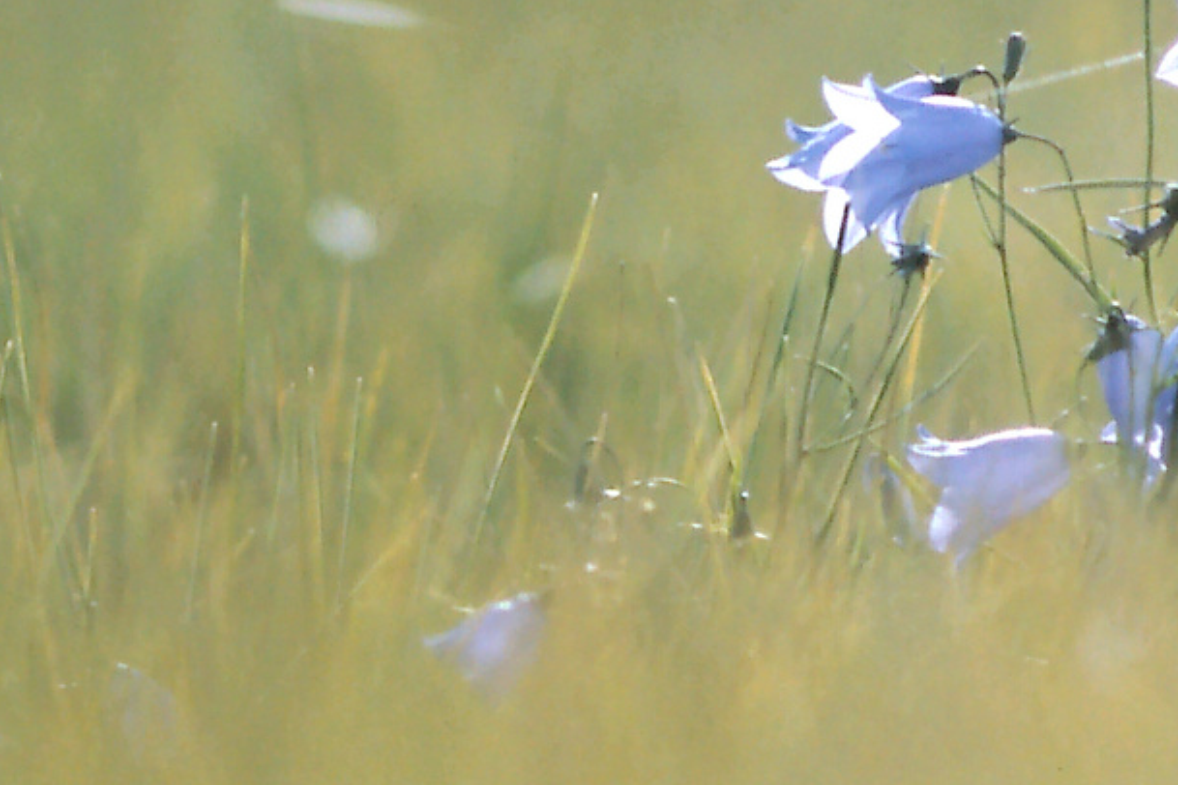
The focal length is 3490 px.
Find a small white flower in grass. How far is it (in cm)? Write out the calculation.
Location: (884, 153)
Edge pixels: (790, 184), (991, 111)
Size in the image = √((991 - 790)² + (184 - 111)²) = 214 px
True size ≈ 2.1 cm
Depth = focal length · true size / size in the image = 3490 · 2.1 / 214 = 34.2 cm
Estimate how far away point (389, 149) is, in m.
0.405
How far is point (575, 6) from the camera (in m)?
0.420
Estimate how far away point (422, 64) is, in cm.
41.3
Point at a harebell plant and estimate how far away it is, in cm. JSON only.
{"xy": [1167, 211], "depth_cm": 34.4}
